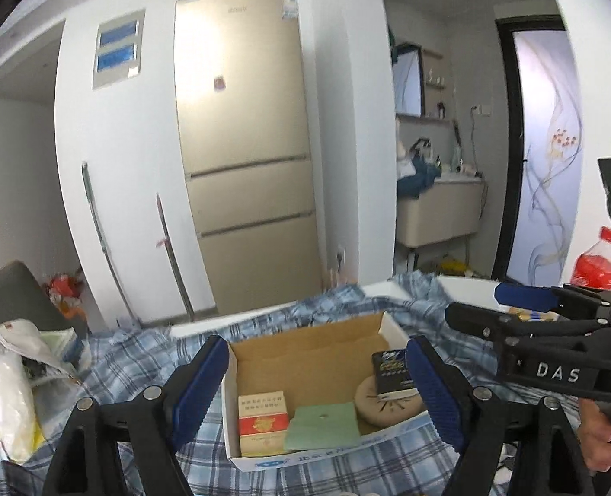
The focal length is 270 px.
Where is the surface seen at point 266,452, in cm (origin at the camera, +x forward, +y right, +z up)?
(20.4, -4.2, -20.0)

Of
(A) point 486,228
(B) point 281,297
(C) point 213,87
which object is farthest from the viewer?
(A) point 486,228

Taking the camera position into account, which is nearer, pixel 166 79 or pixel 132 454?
pixel 132 454

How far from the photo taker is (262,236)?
113.0 centimetres

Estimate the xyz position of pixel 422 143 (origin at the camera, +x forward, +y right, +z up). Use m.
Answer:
(1.603, 0.792, 0.732)

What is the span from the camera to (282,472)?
0.199m

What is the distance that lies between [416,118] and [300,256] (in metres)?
1.407

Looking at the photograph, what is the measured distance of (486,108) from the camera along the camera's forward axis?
1.471m

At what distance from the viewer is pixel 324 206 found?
1750 millimetres

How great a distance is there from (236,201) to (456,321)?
39.78 inches

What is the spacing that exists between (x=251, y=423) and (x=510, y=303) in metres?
0.280

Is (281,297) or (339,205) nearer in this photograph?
(281,297)

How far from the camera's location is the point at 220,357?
0.099 metres

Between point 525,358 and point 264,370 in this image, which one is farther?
point 264,370

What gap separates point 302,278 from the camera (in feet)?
4.138

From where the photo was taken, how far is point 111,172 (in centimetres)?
121.5

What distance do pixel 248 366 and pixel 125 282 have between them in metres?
1.557

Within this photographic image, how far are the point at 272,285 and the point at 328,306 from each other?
2.521 ft

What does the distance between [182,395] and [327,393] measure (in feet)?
0.908

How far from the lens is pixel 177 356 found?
0.367 metres

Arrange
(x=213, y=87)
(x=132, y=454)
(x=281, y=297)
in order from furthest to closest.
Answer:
(x=281, y=297)
(x=213, y=87)
(x=132, y=454)

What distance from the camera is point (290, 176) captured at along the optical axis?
1085 millimetres

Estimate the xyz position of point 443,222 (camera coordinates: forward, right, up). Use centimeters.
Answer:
(151.7, 86.7, 17.2)
